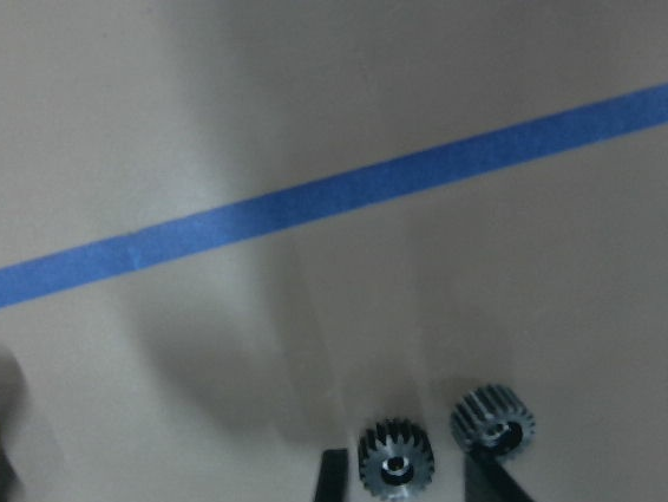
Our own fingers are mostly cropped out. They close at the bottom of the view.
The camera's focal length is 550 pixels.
With depth held fixed, what translation aligns the gripper with the small black toothed bearing gear at (395,457)?
Translate 0.005 meters left and 0.009 meters up.
What distance separates the small black toothed bearing gear at (395,457) from the camera?
The camera is 0.156 meters from the small black toothed bearing gear at (395,457).
